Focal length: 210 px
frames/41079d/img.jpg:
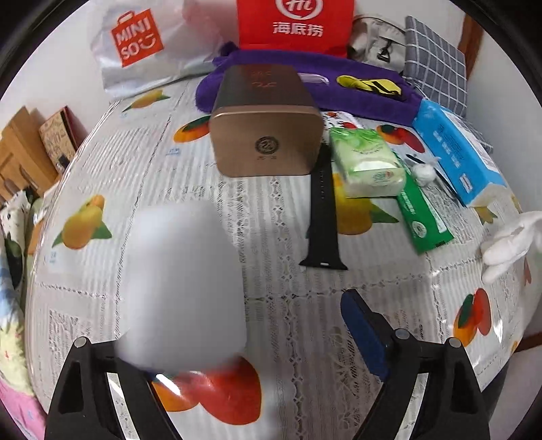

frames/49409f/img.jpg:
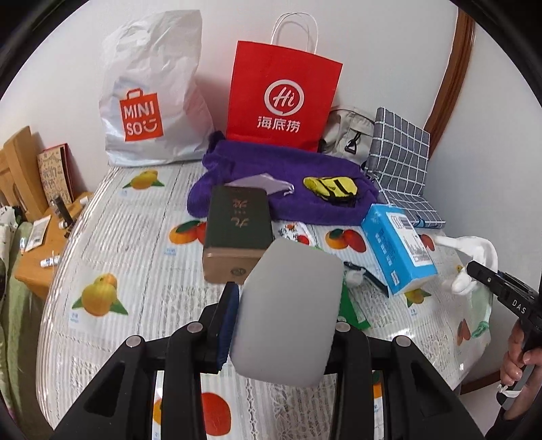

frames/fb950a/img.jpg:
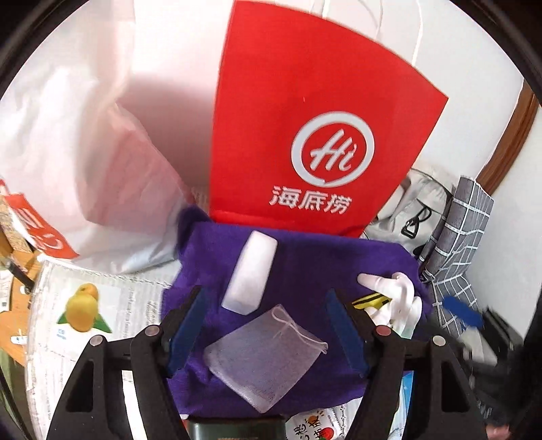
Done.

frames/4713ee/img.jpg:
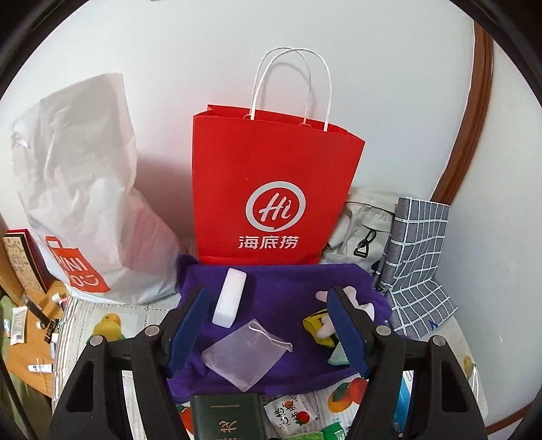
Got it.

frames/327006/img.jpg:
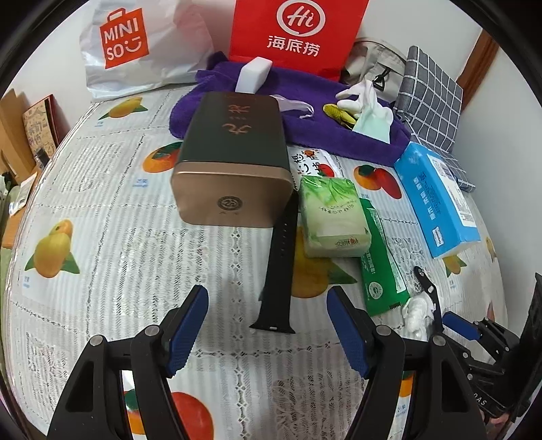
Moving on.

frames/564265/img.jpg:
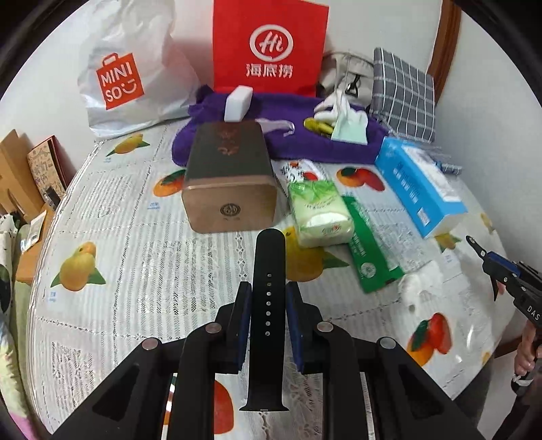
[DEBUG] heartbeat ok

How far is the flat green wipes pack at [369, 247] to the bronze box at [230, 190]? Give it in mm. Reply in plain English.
About 152 mm apart.
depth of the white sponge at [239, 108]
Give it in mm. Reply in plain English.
About 303 mm.
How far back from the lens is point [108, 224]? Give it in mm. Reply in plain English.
Around 196 mm.
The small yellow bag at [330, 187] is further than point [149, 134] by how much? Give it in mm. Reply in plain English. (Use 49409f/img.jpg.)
About 107 mm further away.
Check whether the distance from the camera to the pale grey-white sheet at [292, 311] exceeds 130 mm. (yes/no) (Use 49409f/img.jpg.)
no
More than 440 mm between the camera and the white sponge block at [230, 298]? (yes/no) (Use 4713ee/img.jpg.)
no
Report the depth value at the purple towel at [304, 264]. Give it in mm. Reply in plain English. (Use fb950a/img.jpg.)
I'd estimate 275 mm.
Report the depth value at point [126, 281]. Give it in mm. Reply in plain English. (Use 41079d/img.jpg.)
Estimated at 125 mm.
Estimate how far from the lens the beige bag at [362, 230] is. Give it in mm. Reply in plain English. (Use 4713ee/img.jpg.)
Its depth is about 383 mm.
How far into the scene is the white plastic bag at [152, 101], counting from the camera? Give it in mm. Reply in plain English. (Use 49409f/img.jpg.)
Depth: 257 mm.
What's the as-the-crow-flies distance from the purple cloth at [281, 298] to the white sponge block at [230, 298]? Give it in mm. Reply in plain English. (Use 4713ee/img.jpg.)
Estimated: 109 mm.
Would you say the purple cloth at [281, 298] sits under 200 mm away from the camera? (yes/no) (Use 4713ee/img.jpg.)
no
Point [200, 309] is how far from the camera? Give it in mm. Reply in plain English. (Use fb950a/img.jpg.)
About 100 mm.
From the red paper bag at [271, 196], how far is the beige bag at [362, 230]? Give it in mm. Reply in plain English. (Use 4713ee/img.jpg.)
It's about 218 mm.
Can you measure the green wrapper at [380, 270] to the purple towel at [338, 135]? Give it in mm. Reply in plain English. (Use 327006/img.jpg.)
162 mm or so.
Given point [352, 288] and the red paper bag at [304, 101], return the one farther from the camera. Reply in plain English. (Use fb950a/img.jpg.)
Point [352, 288] is farther.
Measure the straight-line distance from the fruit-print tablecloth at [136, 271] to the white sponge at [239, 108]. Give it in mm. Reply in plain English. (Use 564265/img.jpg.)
Best guess: 292 mm.
